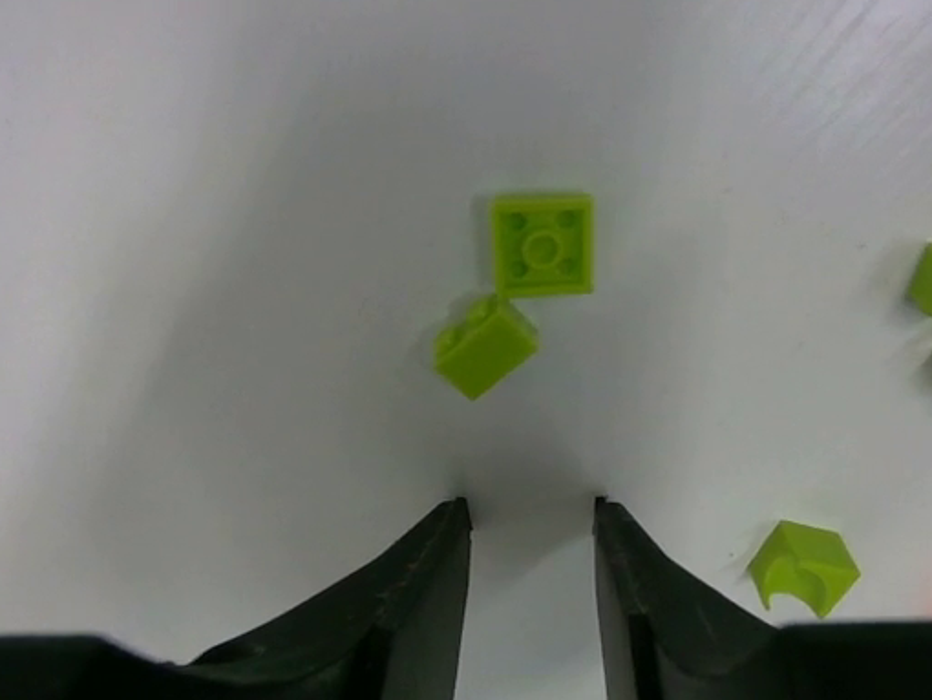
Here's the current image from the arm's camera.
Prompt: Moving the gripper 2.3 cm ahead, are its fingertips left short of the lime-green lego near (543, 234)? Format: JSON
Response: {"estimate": false}

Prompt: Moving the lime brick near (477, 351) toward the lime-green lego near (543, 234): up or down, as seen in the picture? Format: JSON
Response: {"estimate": "up"}

